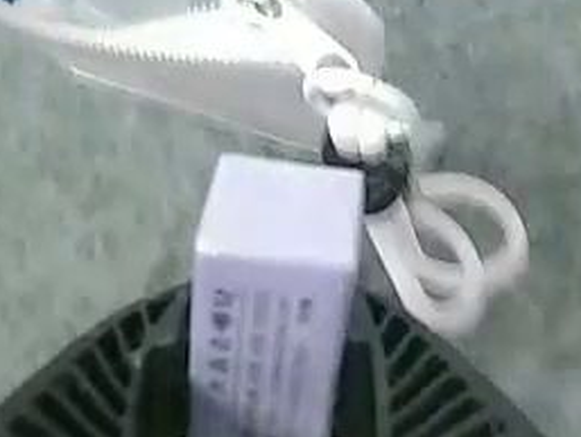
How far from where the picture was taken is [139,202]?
0.409 meters

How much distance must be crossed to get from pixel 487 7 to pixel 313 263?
14.80 inches

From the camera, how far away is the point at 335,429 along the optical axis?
0.129 metres

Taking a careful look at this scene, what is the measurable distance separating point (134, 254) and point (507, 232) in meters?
0.142

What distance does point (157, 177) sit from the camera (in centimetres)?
41.3

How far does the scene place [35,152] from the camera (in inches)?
17.24

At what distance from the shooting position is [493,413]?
0.352 ft

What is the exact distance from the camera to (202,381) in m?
0.124

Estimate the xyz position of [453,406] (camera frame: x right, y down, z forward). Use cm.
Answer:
(1.7, 2.0, 10.9)

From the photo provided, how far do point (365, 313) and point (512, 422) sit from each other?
0.027 metres

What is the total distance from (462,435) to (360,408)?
0.070ft

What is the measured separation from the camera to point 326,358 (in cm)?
12.1

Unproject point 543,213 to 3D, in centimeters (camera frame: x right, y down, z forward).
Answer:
(10.1, -0.2, 40.4)

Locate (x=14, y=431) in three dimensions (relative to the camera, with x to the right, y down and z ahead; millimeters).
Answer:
(-27, 21, 104)

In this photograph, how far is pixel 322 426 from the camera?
0.127m

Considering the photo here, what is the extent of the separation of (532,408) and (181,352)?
259mm

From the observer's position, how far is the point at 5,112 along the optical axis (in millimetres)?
453
